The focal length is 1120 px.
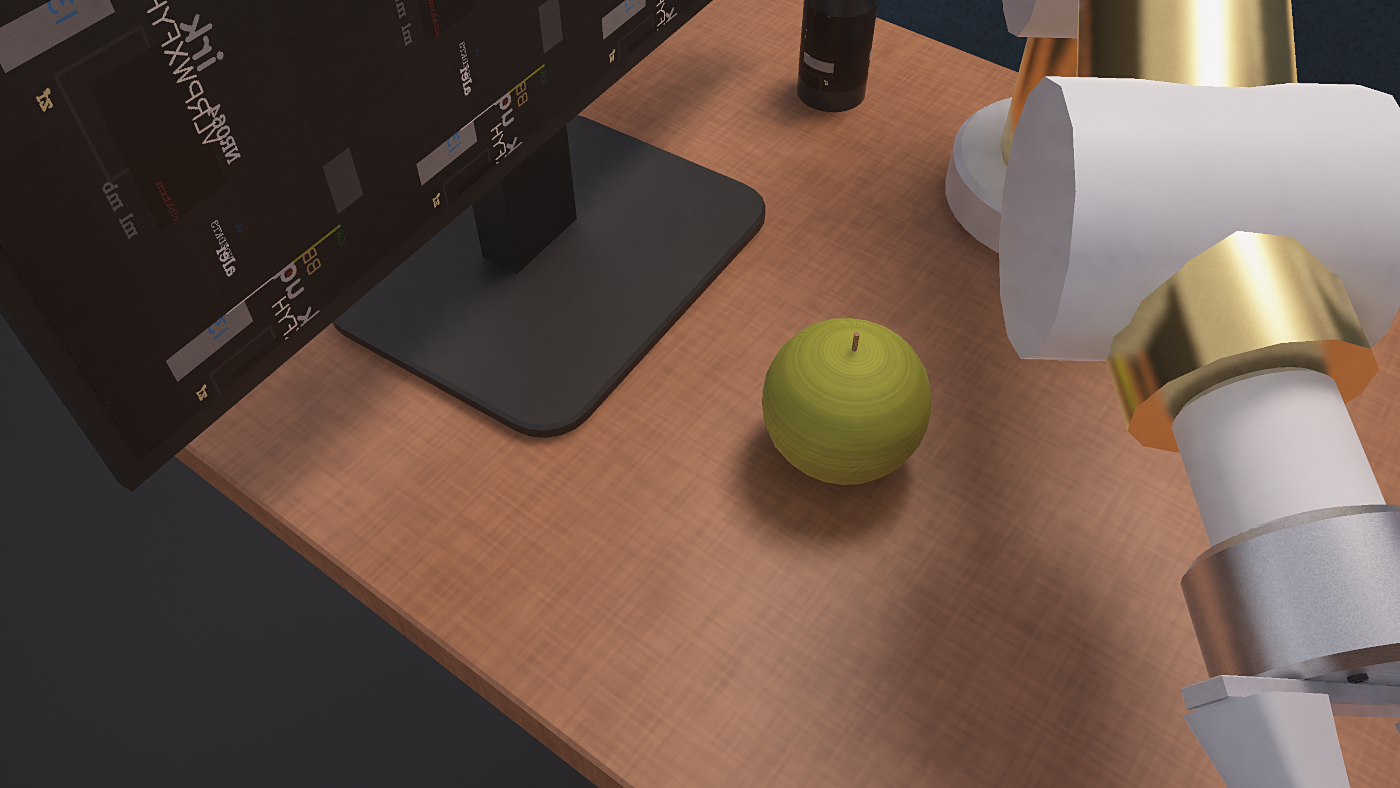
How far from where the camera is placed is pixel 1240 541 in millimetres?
314

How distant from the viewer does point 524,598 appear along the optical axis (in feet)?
1.65

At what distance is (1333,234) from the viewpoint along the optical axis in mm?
344

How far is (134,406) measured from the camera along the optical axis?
0.42 m

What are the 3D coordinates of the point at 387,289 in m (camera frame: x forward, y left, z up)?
(0.615, 0.172, 0.058)

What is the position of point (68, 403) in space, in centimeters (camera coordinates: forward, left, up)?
(39.5, 22.4, -0.3)

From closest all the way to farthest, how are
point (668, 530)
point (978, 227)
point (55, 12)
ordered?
point (55, 12)
point (668, 530)
point (978, 227)

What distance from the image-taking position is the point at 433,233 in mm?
527

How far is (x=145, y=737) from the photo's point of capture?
4.683 ft

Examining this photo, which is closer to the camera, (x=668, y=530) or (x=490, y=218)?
(x=668, y=530)

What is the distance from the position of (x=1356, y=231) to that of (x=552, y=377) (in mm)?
364

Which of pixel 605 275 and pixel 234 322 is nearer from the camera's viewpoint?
pixel 234 322

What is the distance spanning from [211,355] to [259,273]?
37 mm

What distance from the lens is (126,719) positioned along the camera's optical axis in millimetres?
1443

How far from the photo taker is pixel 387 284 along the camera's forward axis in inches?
24.32

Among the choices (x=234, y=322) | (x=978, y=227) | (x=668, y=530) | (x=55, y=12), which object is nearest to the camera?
(x=55, y=12)

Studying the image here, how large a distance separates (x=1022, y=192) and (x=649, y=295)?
25.1 centimetres

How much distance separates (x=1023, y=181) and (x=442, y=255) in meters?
0.35

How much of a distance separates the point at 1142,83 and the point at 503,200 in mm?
326

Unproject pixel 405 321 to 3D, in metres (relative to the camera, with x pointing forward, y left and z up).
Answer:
(0.600, 0.158, 0.039)

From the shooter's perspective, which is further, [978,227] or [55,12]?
[978,227]

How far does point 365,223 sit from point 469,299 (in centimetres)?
13.1

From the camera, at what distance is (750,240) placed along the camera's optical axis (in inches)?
25.67
